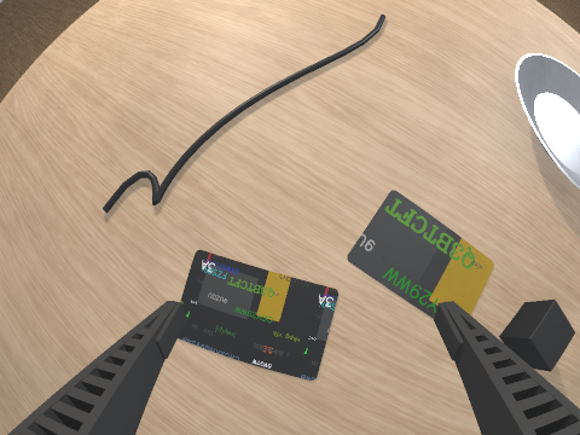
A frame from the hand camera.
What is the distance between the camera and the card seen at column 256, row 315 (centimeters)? About 16.1 cm.
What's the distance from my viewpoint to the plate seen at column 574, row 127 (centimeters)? About 19.1 cm.
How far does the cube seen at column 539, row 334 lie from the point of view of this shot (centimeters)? About 12.0 cm.
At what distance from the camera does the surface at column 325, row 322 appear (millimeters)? About 159 mm.
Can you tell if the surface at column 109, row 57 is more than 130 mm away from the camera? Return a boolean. True
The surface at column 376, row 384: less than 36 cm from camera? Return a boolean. True
